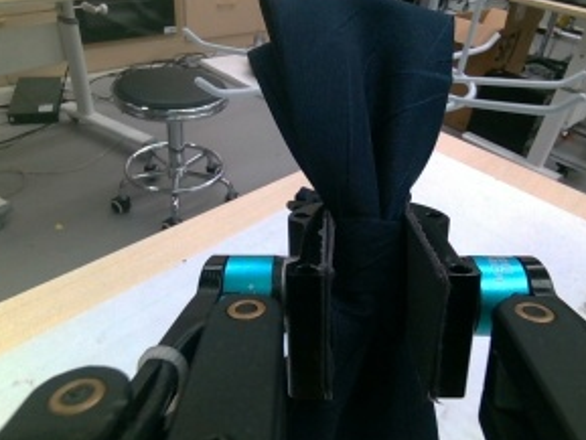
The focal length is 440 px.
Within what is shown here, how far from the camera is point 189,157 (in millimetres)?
1627

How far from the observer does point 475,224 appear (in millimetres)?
482

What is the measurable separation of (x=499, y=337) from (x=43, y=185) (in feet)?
5.730

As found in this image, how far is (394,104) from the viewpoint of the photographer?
0.091 meters

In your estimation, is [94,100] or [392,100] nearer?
[392,100]

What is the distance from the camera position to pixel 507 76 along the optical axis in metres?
1.995

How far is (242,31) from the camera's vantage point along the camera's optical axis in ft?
9.387

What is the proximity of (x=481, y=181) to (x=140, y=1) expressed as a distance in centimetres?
244.7

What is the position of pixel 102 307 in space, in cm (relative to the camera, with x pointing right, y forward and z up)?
(-14.7, 35.1, -6.8)

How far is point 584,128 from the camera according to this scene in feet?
7.196

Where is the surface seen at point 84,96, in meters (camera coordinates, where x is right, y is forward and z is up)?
(-0.833, 1.817, 0.496)

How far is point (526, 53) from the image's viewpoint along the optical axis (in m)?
2.225

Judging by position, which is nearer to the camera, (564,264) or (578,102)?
(564,264)

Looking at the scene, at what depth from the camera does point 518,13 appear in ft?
6.344

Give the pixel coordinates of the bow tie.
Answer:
(361, 110)

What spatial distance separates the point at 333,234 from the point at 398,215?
0.051ft

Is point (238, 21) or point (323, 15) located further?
point (238, 21)

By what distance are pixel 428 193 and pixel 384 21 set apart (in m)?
0.458
